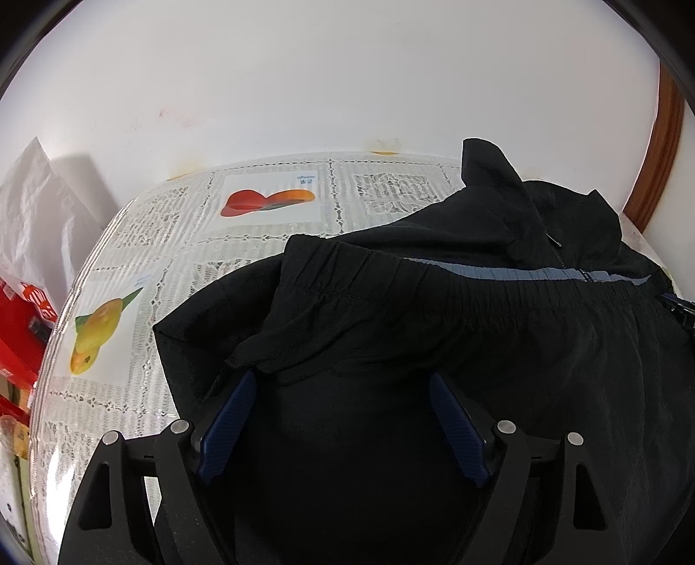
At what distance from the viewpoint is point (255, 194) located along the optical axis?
225 mm

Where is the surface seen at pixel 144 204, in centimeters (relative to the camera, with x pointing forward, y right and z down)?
(22.8, -22.7, -10.9)

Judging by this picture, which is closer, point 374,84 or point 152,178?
point 374,84

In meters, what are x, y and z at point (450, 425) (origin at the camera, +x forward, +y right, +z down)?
(0.087, 0.039, 0.047)

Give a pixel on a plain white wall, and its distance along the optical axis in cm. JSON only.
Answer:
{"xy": [348, 78], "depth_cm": 20.8}

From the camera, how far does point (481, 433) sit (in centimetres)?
6.7

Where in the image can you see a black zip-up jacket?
[434, 330]

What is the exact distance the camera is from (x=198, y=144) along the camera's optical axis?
0.241m

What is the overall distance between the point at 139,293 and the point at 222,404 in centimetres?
13.1

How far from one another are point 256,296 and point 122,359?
0.107m

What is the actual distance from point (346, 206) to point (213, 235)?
0.110 meters

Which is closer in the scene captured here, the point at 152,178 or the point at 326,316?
the point at 326,316

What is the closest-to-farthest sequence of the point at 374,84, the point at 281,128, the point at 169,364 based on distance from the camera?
the point at 169,364, the point at 374,84, the point at 281,128

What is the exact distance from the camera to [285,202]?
0.214 metres

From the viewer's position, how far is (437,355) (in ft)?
0.378

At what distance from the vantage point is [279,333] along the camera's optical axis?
4.20 inches

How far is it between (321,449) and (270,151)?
11.77 inches

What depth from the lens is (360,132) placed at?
0.261 m

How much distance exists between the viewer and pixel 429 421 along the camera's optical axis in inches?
4.10

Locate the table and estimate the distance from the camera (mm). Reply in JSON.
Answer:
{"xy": [182, 260], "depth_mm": 169}
